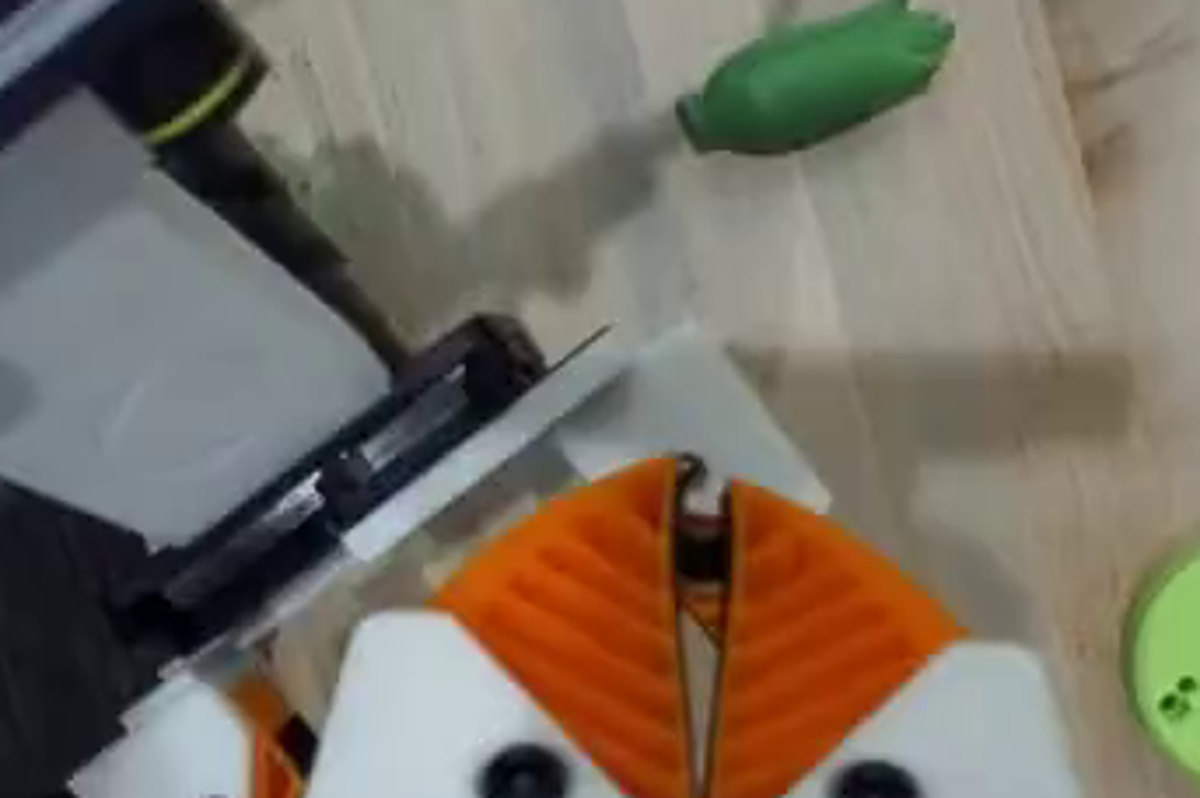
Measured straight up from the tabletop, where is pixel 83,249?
Its height is 0.264m.
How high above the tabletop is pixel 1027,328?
Its height is 0.000m.
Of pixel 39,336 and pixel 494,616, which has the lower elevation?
It's pixel 39,336.
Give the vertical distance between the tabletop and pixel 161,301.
It's 0.246m up.
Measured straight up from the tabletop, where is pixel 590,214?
It's 0.000m up.
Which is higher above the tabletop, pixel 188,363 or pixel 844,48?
It's pixel 188,363.
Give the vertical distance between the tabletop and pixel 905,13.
It's 0.019m up.
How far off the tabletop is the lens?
It's 0.450m up.
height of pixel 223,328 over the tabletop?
Its height is 0.233m.
